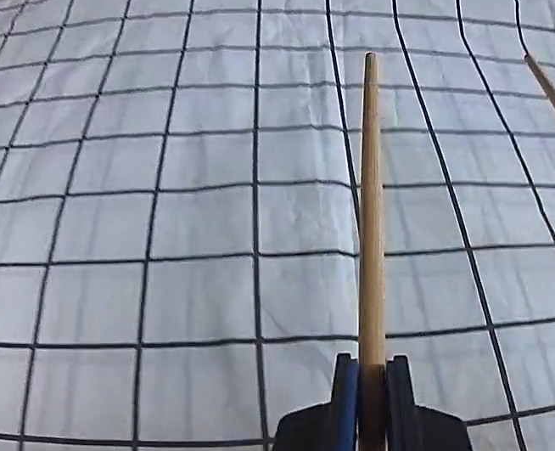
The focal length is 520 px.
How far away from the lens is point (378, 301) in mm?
136

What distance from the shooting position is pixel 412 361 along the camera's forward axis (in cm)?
18.9

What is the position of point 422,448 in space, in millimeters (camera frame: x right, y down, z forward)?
(24, 39, 82)

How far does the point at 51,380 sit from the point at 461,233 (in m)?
0.187

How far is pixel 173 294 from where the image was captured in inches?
8.18

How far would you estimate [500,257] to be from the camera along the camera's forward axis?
218 millimetres

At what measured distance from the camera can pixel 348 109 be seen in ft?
0.917

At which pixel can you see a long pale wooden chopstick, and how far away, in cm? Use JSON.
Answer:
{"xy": [372, 214], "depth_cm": 15.4}

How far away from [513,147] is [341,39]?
0.132 m

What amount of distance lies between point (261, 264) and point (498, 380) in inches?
4.19

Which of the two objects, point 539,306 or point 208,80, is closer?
point 539,306

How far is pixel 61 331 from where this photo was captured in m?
0.198

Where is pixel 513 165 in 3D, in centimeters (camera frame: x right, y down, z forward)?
(12.4, -3.3, 25.4)

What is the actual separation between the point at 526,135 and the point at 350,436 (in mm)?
240

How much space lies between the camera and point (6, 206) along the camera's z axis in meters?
0.239

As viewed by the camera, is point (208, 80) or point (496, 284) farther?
point (208, 80)

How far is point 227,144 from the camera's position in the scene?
0.851ft

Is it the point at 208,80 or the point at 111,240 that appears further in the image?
the point at 208,80
